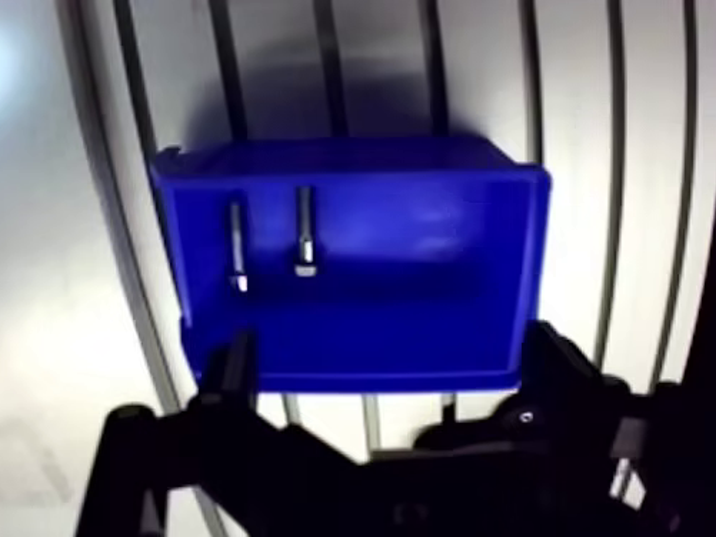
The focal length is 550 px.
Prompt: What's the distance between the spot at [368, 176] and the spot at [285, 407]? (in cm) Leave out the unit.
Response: 18.7

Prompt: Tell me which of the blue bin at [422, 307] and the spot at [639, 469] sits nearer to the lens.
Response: spot at [639, 469]

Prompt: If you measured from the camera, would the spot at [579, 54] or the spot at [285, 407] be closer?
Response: spot at [579, 54]

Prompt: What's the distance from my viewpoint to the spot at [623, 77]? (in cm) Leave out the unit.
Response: 25.5

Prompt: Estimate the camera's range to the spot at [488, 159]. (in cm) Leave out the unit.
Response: 22.3

